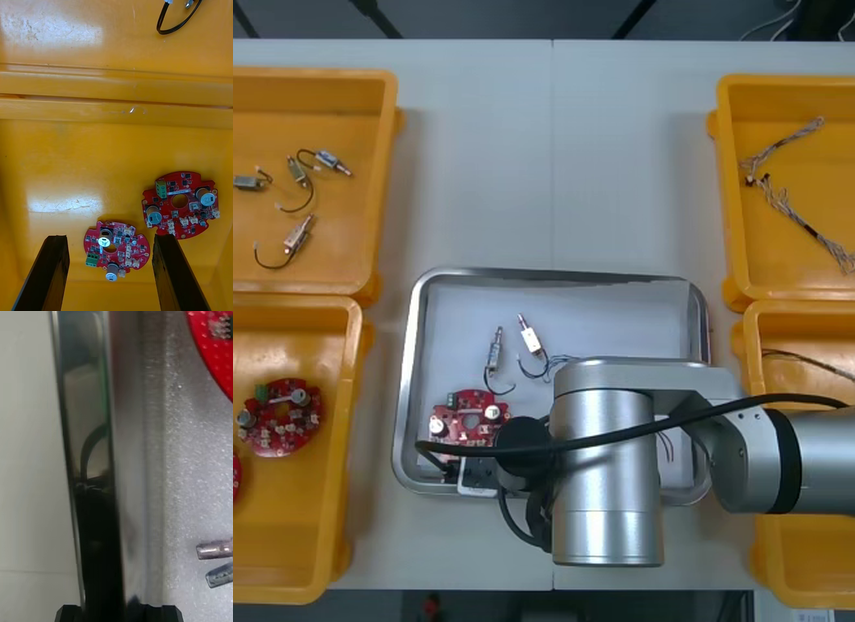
How far from the camera would you say the surface at (x=120, y=586) is?
Answer: 0.078 meters
Hey, which is nearer the camera, the surface at (x=32, y=414) or the metal tray at (x=82, y=404)?
Answer: the metal tray at (x=82, y=404)
What's the camera's distance to the surface at (x=163, y=569)?
Answer: 0.103 meters
Depth check: which is nearer the camera, the surface at (x=146, y=367) or the surface at (x=38, y=492)?
Answer: the surface at (x=146, y=367)
From where this photo was taken, how far away is the surface at (x=71, y=618)?
Answer: 0.089 meters
